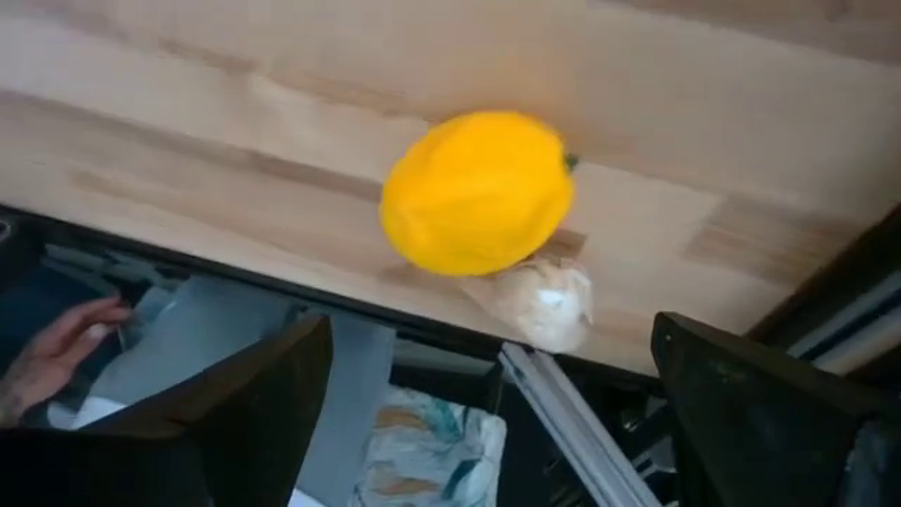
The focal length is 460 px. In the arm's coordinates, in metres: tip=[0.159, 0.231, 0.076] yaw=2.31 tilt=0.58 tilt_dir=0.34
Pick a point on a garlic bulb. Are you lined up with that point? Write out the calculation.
Garlic bulb: at (548, 302)
Where the gripper would land: (535, 192)
Offset right in the picture ≈ 0.013 m
Offset up in the picture ≈ -0.059 m
Picture right, in the arm's axes = (cos(yaw), sin(yaw)) = (cos(2.31), sin(2.31)) = (-0.674, 0.739)
Picture up, in the arm's axes = (-sin(yaw), cos(yaw)) = (-0.739, -0.674)
Move = offset right × picture right + offset up × picture up = 0.013 × (-0.674, 0.739) + (-0.059) × (-0.739, -0.674) = (0.035, 0.049) m
Goal = tip + move = (0.159, 0.231) + (0.035, 0.049) = (0.194, 0.280) m
Distance to move = √(0.035² + 0.049²) = 0.060 m
Lined up (within 0.02 m)? 0.060 ≥ 0.02, so no
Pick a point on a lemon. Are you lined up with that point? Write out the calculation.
Lemon: at (477, 193)
Where the gripper would land: (535, 192)
Offset right in the picture ≈ -0.016 m
Offset up in the picture ≈ 0.000 m
Picture right, in the arm's axes = (cos(yaw), sin(yaw)) = (cos(2.31), sin(2.31)) = (-0.674, 0.739)
Picture up, in the arm's axes = (-sin(yaw), cos(yaw)) = (-0.739, -0.674)
Move = offset right × picture right + offset up × picture up = -0.016 × (-0.674, 0.739) + 0.000 × (-0.739, -0.674) = (0.011, -0.012) m
Goal = tip + move = (0.159, 0.231) + (0.011, -0.012) = (0.170, 0.219) m
Distance to move = √(0.011² + (-0.012)²) = 0.016 m
Lined up (within 0.02 m)? 0.016 < 0.02, so yes
